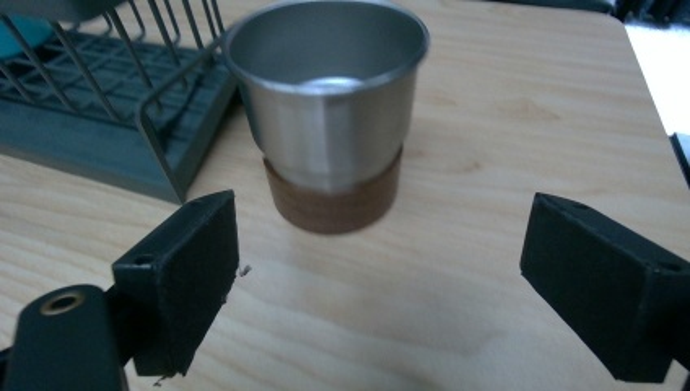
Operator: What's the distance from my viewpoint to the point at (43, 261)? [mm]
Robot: About 168 millimetres from the camera.
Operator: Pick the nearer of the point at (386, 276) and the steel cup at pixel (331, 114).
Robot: The steel cup at pixel (331, 114) is in front.
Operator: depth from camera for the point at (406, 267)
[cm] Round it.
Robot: I'd say 16 centimetres.
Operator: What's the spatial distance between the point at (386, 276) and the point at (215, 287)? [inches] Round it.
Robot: Roughly 4 inches in a straight line.
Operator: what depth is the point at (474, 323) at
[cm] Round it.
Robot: About 14 centimetres.
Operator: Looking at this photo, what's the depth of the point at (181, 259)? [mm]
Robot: Close to 65 millimetres.
